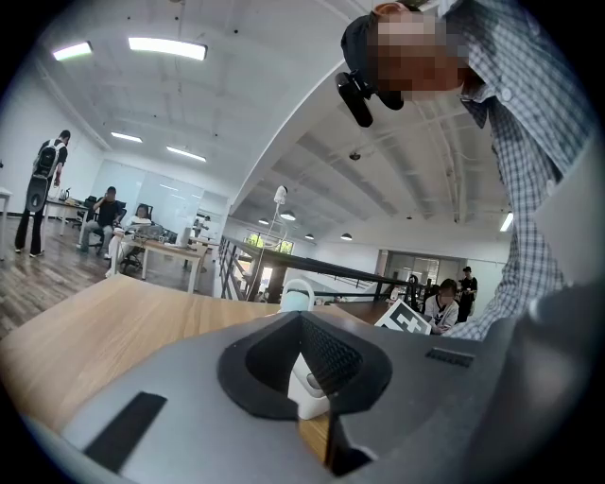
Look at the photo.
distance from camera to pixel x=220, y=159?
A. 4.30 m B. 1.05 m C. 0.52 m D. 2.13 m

A

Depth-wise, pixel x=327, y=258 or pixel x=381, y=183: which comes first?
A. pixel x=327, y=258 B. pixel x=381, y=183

B

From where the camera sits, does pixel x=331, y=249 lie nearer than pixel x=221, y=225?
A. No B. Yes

A

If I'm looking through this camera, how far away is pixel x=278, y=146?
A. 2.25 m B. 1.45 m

B

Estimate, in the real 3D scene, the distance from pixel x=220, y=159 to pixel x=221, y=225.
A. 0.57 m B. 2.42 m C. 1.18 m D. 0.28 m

B

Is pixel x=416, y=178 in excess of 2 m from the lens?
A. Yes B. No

A

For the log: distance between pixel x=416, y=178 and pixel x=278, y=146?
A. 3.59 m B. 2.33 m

A

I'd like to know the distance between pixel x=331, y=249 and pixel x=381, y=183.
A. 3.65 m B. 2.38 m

A

